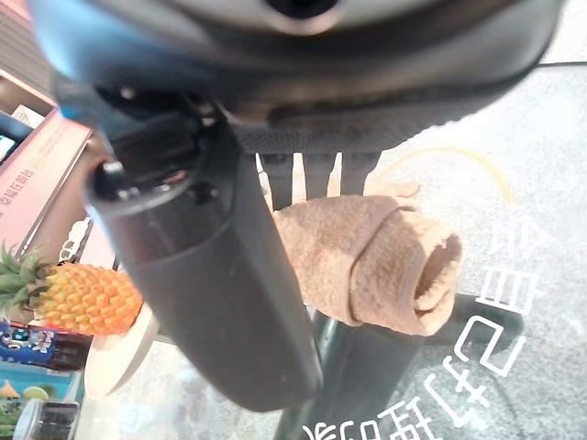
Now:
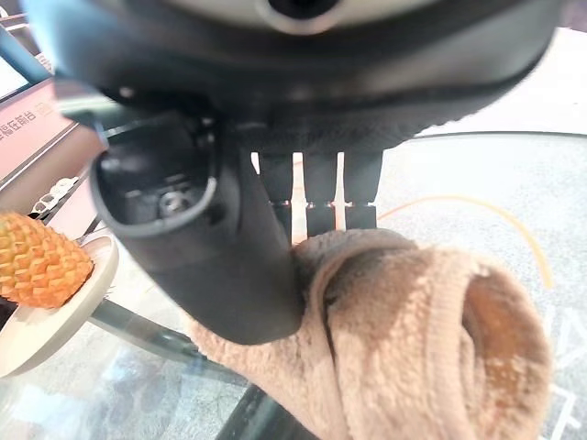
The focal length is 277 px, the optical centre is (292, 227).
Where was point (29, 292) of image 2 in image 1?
[102, 324]
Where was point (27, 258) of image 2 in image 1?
[92, 297]
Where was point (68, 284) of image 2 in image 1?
[131, 309]
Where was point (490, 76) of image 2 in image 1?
on the gripper
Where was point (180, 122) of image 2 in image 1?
on the gripper
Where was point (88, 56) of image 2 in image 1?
on the gripper
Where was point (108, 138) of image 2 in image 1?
on the gripper
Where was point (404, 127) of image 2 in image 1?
on the gripper
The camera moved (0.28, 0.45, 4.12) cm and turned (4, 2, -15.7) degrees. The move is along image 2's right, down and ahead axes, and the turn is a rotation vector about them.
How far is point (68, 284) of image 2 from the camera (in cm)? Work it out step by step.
Match in image 1: (131, 309)
Lens distortion: small
Corrected for the turn = (131, 309) rotated by (-4, -2, 15.7) degrees = (95, 282)
Disparity in x = 95 − 68 = 27 px
Pixels from centre = 95 − 292 = -197 px
Depth = (focal length × move right − pixels from centre × move ahead) ÷ disparity = (277 × 0.28 − (-197) × 4.12) ÷ 27 = (77.56 − (-811.64)) ÷ 27 = 889.2 ÷ 27 = 32.9 cm
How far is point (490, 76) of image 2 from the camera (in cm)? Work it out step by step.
Match in image 1: it moves with the camera, so can't triangulate
Depth ≈ 5.2 cm
